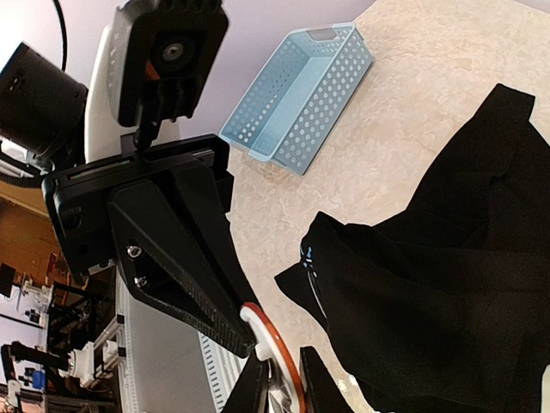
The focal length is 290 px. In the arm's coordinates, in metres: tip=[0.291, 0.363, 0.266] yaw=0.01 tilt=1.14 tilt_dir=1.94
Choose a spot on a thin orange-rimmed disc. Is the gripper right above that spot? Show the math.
Thin orange-rimmed disc: pixel (259, 311)
Spot straight below the gripper: (392, 359)
Gap right in the image ~ 0.001 m
Gap up in the image ~ 0.015 m
Image right, in the arm's axes = (cos(yaw), sin(yaw)) = (cos(0.01), sin(0.01)) = (1.000, 0.010)
Image up, in the arm's axes = (-sin(yaw), cos(yaw)) = (-0.010, 1.000)
Move = gap right * image right + gap up * image up = 0.001 * (1.000, 0.010) + 0.015 * (-0.010, 1.000) = (0.001, 0.015) m
Target = tip + move = (0.291, 0.363) + (0.001, 0.015) = (0.292, 0.378) m
Distance to move = sqrt(0.001**2 + 0.015**2) = 0.015 m
Lined up (within 0.02 m)? 0.015 < 0.02, so yes
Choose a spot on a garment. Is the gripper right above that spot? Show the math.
Garment: pixel (428, 298)
Spot straight below the gripper: (392, 359)
Gap right in the image ~ 0.034 m
Gap up in the image ~ 0.040 m
Image right, in the arm's axes = (cos(yaw), sin(yaw)) = (cos(0.01), sin(0.01)) = (1.000, 0.010)
Image up, in the arm's axes = (-sin(yaw), cos(yaw)) = (-0.010, 1.000)
Move = gap right * image right + gap up * image up = 0.034 * (1.000, 0.010) + 0.040 * (-0.010, 1.000) = (0.034, 0.040) m
Target = tip + move = (0.291, 0.363) + (0.034, 0.040) = (0.325, 0.403) m
Distance to move = sqrt(0.034**2 + 0.040**2) = 0.052 m
Lined up (within 0.02 m)? 0.052 >= 0.02, so no
